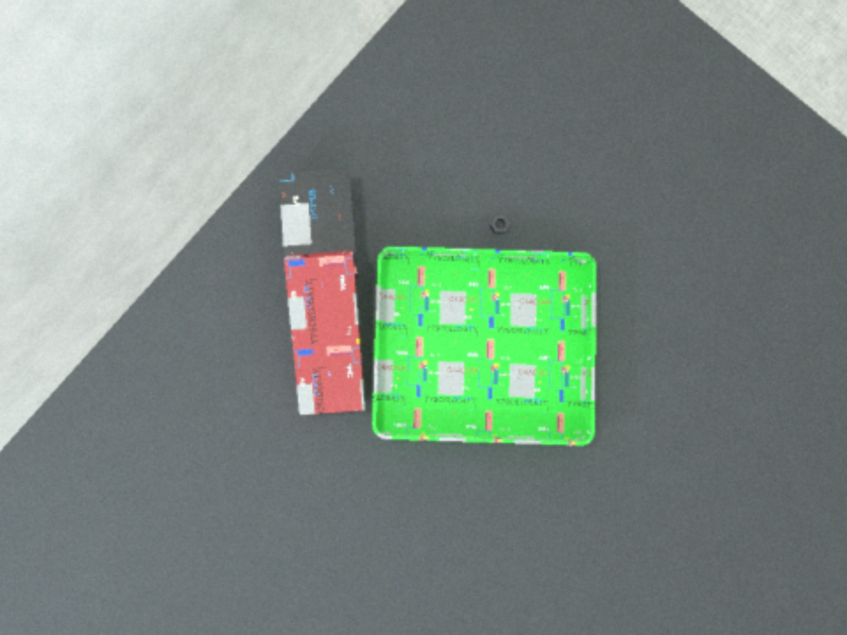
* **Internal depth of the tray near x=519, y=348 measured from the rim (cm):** 2.3
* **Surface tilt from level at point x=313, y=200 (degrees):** 0
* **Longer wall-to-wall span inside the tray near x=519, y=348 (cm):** 19.4
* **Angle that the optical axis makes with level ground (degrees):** 84
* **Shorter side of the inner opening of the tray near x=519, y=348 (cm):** 16.9
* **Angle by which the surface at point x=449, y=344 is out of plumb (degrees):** 90
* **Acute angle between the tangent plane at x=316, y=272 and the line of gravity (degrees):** 72
